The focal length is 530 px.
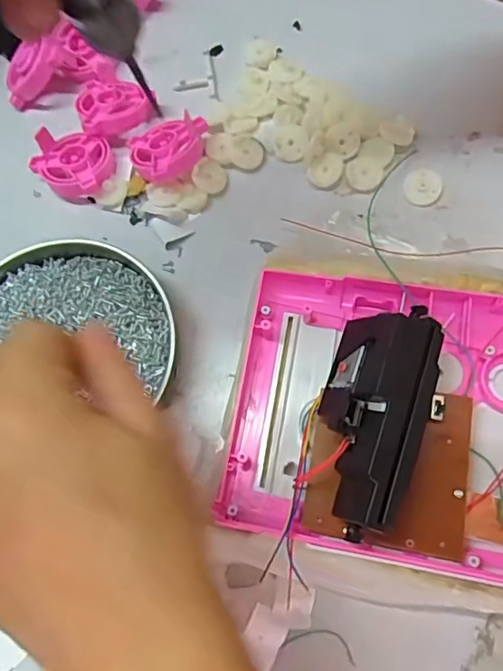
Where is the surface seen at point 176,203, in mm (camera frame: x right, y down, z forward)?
(-49, -86, 344)

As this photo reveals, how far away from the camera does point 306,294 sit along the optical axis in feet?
0.93

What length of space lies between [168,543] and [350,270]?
6.95 inches

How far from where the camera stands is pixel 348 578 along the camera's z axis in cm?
24.4

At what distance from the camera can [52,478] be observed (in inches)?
5.95

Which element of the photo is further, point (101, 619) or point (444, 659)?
point (444, 659)

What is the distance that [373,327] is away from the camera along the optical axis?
243 millimetres

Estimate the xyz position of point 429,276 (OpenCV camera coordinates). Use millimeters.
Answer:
(93, -31, 277)

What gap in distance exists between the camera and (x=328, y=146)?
1.128 ft

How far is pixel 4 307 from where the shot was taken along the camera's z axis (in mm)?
307

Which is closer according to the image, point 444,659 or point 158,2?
point 444,659

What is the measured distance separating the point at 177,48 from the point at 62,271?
199 mm

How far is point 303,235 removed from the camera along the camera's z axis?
334 mm

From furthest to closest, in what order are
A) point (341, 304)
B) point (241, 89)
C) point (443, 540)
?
point (241, 89) → point (341, 304) → point (443, 540)

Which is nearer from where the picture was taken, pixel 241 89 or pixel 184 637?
pixel 184 637

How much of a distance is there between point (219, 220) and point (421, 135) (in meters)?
0.14

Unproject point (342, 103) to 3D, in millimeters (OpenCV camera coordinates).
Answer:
(61, -156, 353)

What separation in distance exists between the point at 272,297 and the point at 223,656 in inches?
6.98

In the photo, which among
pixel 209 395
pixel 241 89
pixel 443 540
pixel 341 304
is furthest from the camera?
pixel 241 89

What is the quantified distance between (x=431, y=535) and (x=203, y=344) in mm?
161

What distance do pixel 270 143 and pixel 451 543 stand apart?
0.864 ft

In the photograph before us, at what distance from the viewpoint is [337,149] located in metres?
0.35

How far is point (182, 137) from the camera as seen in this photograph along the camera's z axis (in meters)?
0.34
